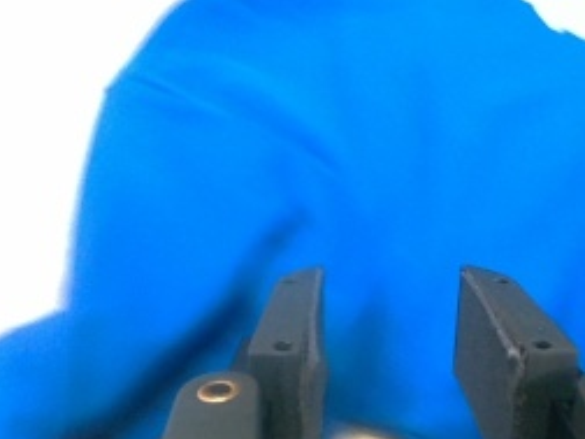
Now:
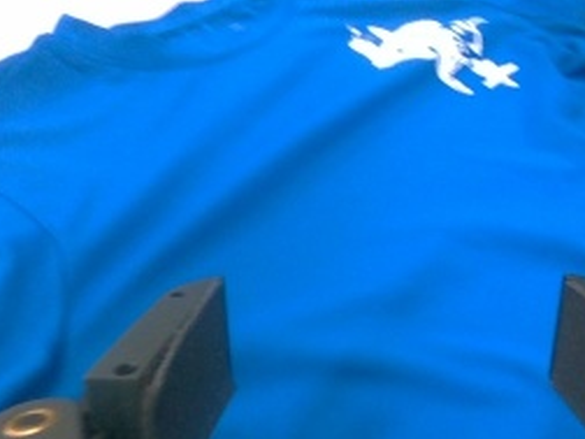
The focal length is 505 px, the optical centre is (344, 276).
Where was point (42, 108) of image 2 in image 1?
out of view
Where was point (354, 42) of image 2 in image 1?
out of view
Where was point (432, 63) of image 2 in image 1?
out of view
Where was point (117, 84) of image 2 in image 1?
out of view
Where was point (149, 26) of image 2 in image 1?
out of view
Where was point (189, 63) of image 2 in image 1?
out of view
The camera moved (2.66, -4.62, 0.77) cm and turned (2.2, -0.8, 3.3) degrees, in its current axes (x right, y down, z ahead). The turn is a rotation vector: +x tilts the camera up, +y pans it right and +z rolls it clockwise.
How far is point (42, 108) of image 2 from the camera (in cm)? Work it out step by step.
In image 1: out of view, so can't triangulate
Estimated depth: about 21.4 cm
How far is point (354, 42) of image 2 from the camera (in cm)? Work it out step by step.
In image 1: out of view, so can't triangulate
Estimated depth: about 27.2 cm
